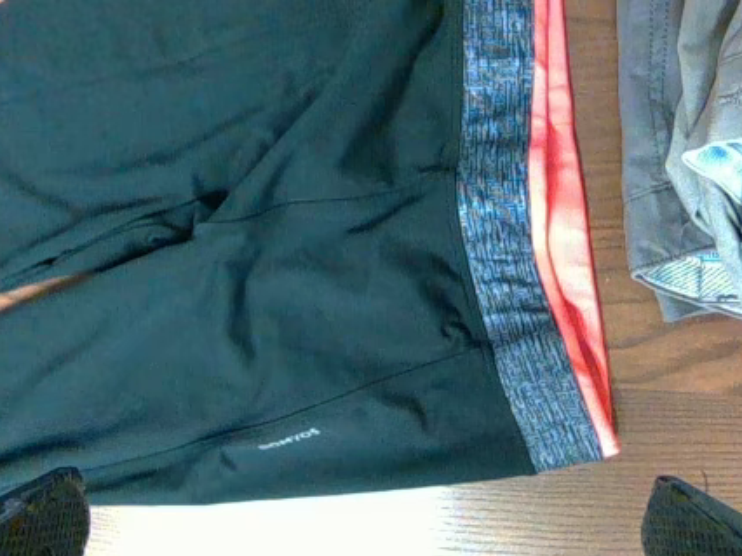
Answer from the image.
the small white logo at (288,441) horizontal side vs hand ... left
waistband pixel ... (511,229)
